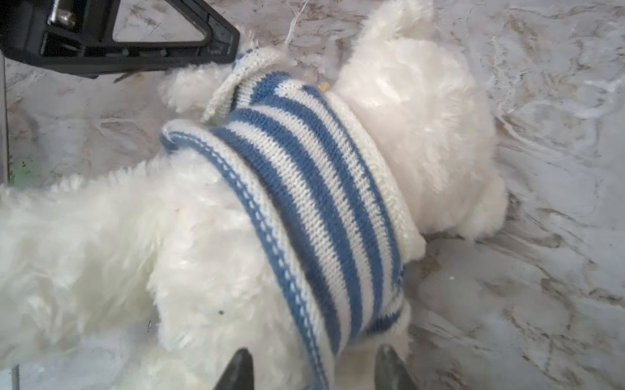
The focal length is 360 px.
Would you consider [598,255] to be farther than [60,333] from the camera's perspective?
Yes

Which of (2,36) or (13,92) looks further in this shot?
(13,92)

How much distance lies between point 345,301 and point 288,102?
78 mm

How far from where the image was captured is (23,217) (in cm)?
13.4

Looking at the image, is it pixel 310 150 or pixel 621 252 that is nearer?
pixel 310 150

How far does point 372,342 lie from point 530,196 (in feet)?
0.55

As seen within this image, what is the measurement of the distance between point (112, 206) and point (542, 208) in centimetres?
27.7

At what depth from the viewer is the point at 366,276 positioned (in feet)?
0.48

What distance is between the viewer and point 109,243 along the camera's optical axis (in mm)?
138

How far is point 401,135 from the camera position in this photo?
6.75 inches

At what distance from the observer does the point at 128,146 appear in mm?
328

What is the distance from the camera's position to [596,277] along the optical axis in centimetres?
23.7

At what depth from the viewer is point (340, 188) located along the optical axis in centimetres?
14.0

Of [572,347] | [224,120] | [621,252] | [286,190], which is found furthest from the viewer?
[621,252]

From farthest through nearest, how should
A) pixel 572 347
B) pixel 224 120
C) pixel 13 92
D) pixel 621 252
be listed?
pixel 13 92 > pixel 621 252 > pixel 572 347 > pixel 224 120

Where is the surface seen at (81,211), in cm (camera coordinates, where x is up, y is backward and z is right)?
(-0.5, -13.8, -8.8)

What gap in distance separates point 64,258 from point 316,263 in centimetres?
9.1

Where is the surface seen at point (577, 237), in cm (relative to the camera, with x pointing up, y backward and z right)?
(-2.7, -25.2, 18.5)

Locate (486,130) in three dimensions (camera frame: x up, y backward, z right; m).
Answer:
(0.033, -0.188, 0.093)

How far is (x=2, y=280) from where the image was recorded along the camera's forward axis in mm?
127

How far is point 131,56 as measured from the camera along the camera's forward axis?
15.3cm

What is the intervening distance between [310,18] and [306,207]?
347 mm

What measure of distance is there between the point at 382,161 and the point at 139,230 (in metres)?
0.10
